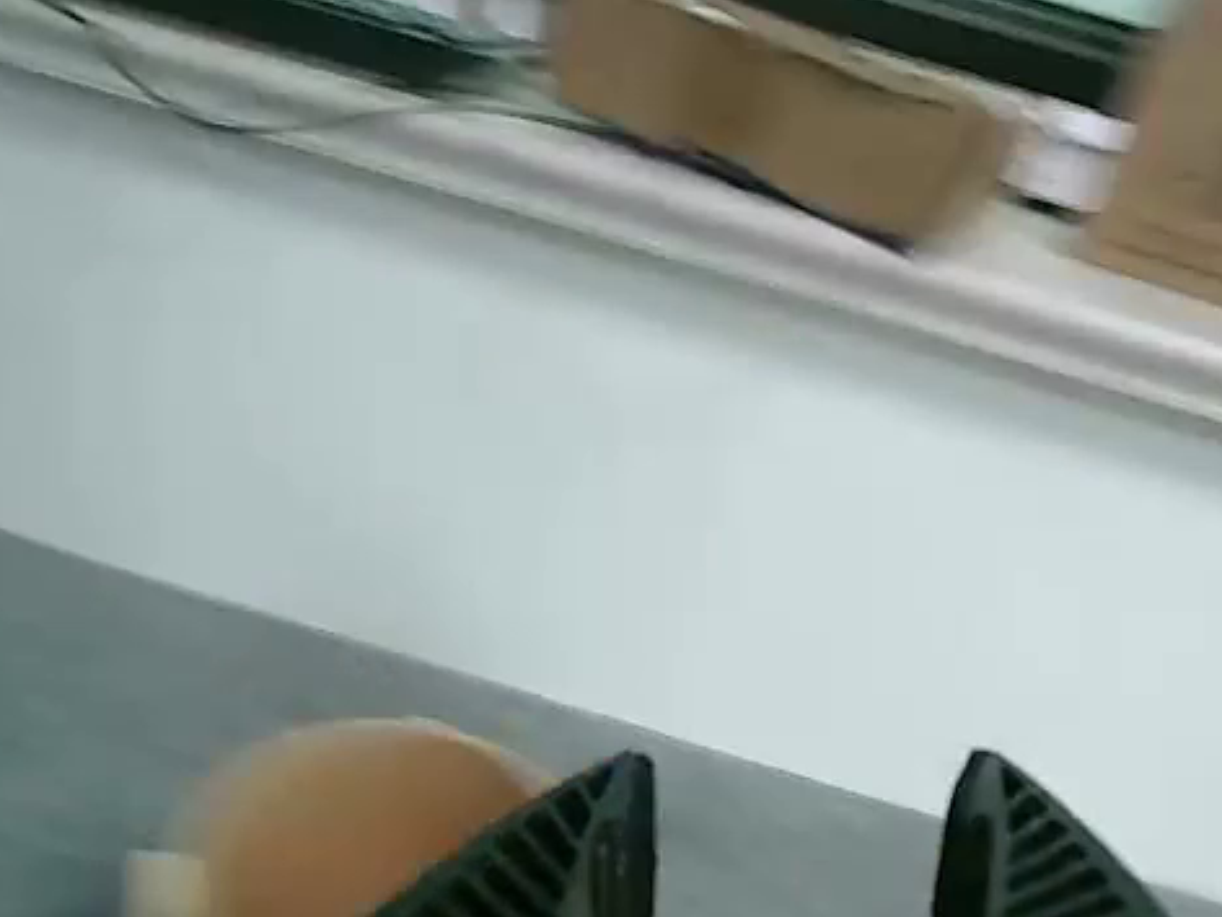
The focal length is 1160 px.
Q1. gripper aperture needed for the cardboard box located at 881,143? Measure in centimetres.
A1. 5.6

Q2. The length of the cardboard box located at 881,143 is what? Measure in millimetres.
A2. 175

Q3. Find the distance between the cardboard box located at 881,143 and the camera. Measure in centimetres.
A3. 41.0

